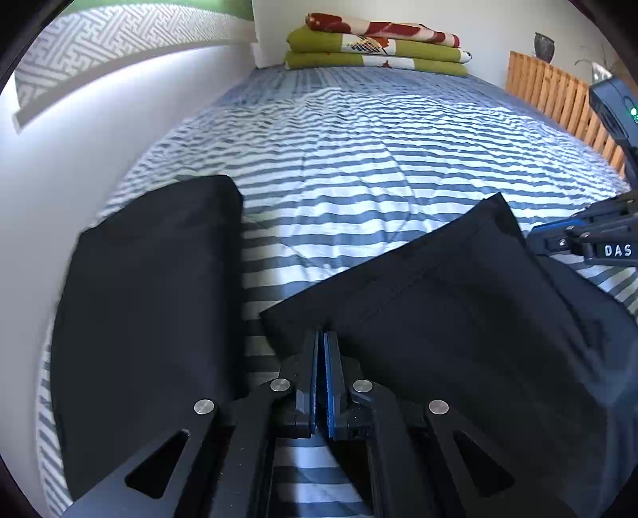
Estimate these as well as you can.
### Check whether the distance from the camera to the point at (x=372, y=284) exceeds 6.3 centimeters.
yes

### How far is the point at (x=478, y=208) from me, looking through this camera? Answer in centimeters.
17.3

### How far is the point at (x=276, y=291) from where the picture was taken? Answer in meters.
0.165

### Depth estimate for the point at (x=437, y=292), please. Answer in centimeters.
13.2

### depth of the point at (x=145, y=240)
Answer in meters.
0.136

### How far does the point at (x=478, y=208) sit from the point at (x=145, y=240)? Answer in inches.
10.2

